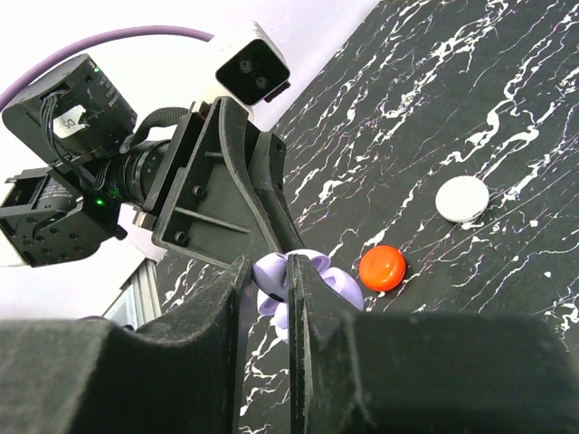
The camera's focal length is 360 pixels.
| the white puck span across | 50 mm. |
